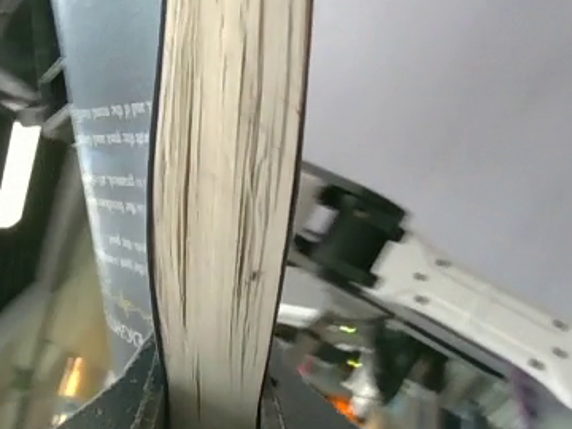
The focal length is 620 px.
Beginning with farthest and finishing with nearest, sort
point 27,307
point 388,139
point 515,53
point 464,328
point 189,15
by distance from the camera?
1. point 27,307
2. point 388,139
3. point 515,53
4. point 464,328
5. point 189,15

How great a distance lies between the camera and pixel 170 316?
0.338ft

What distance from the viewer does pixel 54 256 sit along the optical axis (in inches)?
182.29

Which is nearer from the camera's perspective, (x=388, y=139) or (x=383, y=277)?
(x=383, y=277)

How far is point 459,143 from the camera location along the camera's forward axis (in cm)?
77.3

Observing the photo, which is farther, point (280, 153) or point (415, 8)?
point (415, 8)

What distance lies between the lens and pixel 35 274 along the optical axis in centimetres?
468.9

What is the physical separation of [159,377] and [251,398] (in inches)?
0.65

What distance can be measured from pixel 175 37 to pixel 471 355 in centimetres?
94.9

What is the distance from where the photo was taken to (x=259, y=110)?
0.316 feet

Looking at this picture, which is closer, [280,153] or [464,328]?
[280,153]

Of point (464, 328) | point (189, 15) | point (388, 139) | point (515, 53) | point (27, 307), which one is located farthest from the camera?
point (27, 307)

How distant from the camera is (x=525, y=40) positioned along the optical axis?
2.297 ft

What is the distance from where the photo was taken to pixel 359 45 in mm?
749

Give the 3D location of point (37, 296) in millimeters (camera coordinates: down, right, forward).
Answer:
(645, -1969, 4747)

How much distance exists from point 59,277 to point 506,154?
14.634 feet

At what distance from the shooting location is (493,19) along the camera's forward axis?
2.290 feet

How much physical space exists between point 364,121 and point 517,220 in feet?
0.739

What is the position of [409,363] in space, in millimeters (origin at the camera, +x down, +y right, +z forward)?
(258, 212, 1087)

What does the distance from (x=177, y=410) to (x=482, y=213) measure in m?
0.752

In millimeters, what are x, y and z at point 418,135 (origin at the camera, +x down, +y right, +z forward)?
(-95, 160, 783)

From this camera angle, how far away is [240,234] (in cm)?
10.1

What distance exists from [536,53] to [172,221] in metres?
0.691
